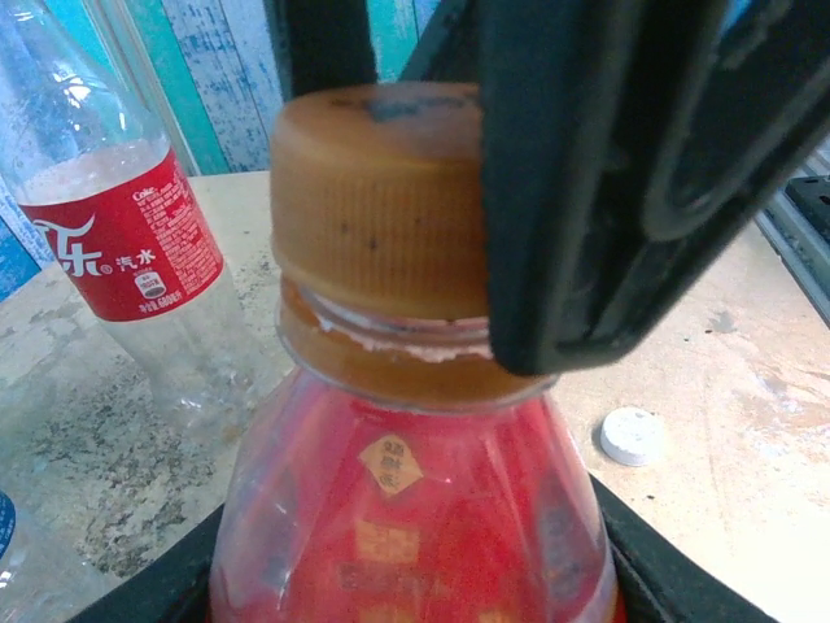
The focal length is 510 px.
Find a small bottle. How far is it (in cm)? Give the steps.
Location: (91, 169)
Edges: (58, 260), (182, 174)
Apparent span = √((182 − 58)² + (260 − 174)²) = 151 px
Real span ≈ 6.6 cm
Distance = focal length × real span ÷ apparent span = 510 × 6.6 ÷ 151 = 22.3 cm
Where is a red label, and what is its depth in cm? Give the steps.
Location: (134, 245)
Edges: (103, 192), (159, 313)
Apparent span = √((159 − 103)² + (313 − 192)²) = 133 px
Real span ≈ 6.1 cm
Distance = focal length × real span ÷ apparent span = 510 × 6.1 ÷ 133 = 23.4 cm
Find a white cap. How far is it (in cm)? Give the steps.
Location: (632, 438)
Edges: (601, 436), (663, 436)
Apparent span = 663 − 601 = 62 px
Real span ≈ 3.1 cm
Distance = focal length × real span ÷ apparent span = 510 × 3.1 ÷ 62 = 25.5 cm
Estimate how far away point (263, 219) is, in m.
0.565
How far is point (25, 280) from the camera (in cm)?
55.3
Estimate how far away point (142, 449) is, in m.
0.321
